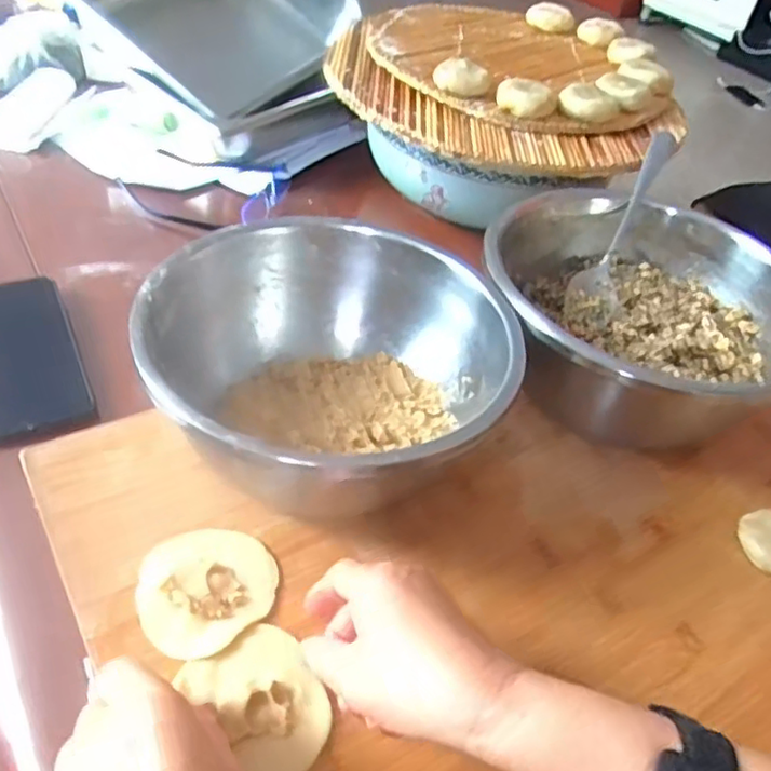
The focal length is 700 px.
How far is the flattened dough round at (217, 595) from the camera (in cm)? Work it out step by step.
Edge pixels: (134, 594), (277, 594)
Actual span: about 8.1 cm
Span in pixels = 277 - 134 = 143 px
Depth = focal length * actual span / span in pixels = 700 * 8.1 / 143 = 39.7 cm
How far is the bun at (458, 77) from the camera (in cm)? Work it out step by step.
Edge pixels: (434, 68), (490, 88)
Actual span: about 5.7 cm
Span in pixels = sqrt((490 - 434)^2 + (88 - 68)^2) = 59 px
Depth = focal length * actual span / span in pixels = 700 * 5.7 / 59 = 67.6 cm
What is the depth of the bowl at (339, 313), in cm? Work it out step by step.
Edge pixels: (132, 361), (526, 361)
Actual span: about 26.1 cm
Span in pixels = 526 - 132 = 394 px
Depth = focal length * actual span / span in pixels = 700 * 26.1 / 394 = 46.4 cm
